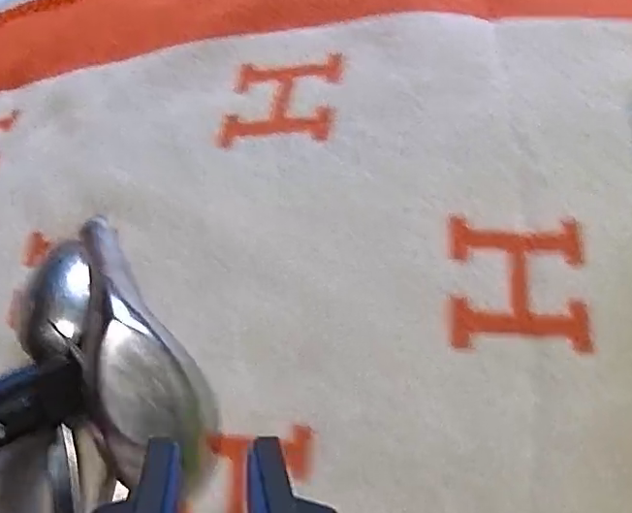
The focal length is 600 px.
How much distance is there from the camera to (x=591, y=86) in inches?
7.78

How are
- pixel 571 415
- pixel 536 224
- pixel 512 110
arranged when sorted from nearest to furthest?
1. pixel 571 415
2. pixel 536 224
3. pixel 512 110

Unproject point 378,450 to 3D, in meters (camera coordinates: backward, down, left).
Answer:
(-0.161, 0.054, -0.019)

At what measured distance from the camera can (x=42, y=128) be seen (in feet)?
0.849

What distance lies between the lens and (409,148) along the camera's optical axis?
7.97 inches

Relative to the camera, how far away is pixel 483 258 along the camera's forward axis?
17.9 centimetres

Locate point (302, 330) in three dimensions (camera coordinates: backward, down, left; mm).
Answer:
(-182, 23, 4)

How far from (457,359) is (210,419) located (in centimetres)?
7.7

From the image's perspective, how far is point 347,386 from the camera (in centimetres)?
17.1

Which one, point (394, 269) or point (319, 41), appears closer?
point (394, 269)

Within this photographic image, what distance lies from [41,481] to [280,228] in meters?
0.122

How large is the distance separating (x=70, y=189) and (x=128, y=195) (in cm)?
3.2

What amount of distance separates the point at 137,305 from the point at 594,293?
0.472ft

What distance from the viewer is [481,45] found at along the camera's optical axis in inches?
8.51

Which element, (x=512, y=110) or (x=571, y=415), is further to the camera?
(x=512, y=110)

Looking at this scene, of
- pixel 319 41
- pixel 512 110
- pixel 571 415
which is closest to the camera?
pixel 571 415

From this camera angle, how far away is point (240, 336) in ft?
0.612

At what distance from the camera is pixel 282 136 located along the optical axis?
0.218m

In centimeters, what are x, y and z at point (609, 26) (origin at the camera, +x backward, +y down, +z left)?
(-20.8, -9.3, -12.2)

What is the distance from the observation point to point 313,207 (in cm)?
20.1

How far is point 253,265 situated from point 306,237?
0.020 metres

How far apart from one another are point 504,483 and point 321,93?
0.152 metres
